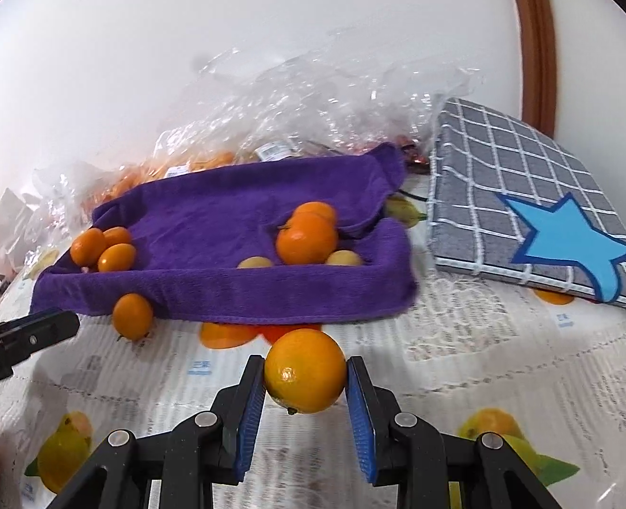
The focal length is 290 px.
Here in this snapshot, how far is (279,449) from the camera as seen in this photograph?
114 mm

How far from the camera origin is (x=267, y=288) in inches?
6.62

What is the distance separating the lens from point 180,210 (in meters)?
0.339

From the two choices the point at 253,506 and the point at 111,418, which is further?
the point at 111,418

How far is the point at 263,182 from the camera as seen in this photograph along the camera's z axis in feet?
1.121

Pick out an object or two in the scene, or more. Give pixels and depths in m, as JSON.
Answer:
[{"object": "purple towel", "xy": [224, 232], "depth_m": 0.275}, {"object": "grey checked cushion", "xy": [533, 209], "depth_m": 0.224}, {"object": "held orange", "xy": [305, 370], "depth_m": 0.099}, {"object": "fruit-print tablecloth", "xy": [467, 361], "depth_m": 0.140}]

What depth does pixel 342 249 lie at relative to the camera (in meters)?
0.216

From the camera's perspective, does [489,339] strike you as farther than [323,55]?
No

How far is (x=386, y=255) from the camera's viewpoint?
168mm

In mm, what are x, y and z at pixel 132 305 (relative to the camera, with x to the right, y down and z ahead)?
(-126, 32, 174)

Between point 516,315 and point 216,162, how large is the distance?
1.330 ft

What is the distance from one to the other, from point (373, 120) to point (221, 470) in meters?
0.372

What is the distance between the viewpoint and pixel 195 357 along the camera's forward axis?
6.52 inches

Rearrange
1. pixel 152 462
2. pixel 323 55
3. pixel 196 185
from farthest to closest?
pixel 196 185 → pixel 323 55 → pixel 152 462

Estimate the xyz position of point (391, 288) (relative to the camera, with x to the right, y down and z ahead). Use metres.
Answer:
(0.046, 0.019, 0.165)

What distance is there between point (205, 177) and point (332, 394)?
32.8 cm

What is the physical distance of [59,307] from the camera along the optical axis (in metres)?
0.211

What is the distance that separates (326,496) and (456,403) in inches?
3.08
